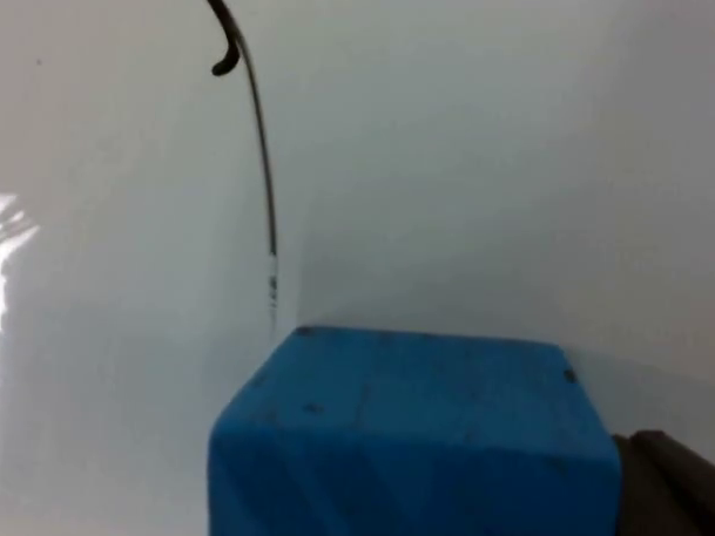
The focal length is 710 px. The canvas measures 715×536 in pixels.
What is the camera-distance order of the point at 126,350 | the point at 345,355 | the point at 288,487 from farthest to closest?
the point at 126,350 > the point at 345,355 > the point at 288,487

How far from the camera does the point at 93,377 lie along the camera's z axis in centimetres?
14.7

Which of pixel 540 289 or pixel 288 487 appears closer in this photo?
pixel 288 487

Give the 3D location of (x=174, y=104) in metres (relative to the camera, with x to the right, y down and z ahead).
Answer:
(-0.034, -0.031, 0.136)

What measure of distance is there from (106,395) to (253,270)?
4.2 centimetres

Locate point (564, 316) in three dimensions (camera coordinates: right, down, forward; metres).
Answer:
(0.038, 0.009, 0.131)

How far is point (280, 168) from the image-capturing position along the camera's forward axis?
135 millimetres

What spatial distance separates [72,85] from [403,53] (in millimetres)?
63

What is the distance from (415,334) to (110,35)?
0.08 m

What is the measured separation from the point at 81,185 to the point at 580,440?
103 mm

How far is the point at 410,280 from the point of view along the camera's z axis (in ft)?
0.44

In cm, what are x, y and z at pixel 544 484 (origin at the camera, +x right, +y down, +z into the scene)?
(2.3, 2.6, 8.7)

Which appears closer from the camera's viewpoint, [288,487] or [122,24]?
[288,487]

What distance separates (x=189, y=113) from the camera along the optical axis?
135 millimetres

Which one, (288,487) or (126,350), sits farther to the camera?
(126,350)

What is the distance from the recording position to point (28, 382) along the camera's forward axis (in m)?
0.15

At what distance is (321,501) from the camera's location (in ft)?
0.29

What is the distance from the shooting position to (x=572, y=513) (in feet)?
0.28

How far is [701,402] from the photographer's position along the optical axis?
130 millimetres

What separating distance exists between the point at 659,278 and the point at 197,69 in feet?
0.30

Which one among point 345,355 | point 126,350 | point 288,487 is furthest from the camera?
point 126,350

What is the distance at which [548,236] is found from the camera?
0.13m

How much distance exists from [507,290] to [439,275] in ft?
0.04
